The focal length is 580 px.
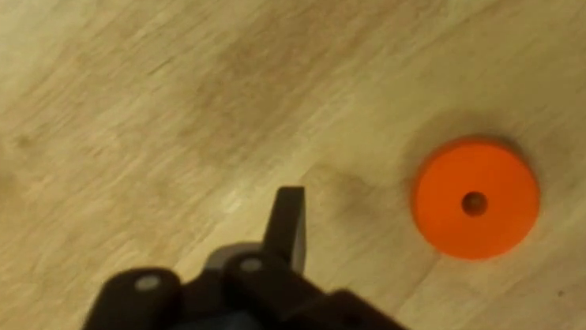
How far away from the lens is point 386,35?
169mm

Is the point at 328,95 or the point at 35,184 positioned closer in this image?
the point at 328,95

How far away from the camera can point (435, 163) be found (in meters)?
0.165

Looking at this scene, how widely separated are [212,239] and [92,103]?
0.186ft

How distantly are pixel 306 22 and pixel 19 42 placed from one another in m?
0.089

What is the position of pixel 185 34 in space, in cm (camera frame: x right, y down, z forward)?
(-3.2, -4.0, 17.8)

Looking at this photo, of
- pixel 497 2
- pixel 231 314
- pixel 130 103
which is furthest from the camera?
pixel 130 103

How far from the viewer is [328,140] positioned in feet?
0.584

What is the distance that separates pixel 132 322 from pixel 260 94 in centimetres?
9.3

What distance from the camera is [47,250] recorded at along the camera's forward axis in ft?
0.658

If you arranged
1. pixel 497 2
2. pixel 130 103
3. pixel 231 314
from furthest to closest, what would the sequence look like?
pixel 130 103, pixel 497 2, pixel 231 314

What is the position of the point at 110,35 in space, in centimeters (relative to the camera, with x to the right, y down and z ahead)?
(-5.5, -4.0, 18.2)

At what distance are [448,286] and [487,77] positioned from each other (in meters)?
0.067

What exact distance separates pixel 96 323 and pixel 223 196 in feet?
0.289

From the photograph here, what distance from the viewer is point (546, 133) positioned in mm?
167

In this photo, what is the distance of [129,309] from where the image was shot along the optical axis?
0.104 m

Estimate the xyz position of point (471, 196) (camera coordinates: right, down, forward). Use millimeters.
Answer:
(53, 10, 169)

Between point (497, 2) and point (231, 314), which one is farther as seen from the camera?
point (497, 2)

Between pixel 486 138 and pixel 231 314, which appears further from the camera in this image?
pixel 486 138

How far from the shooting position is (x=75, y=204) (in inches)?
7.70

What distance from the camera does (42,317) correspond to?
20.6 cm

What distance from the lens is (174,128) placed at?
185 mm

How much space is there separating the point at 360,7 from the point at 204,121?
2.34 inches
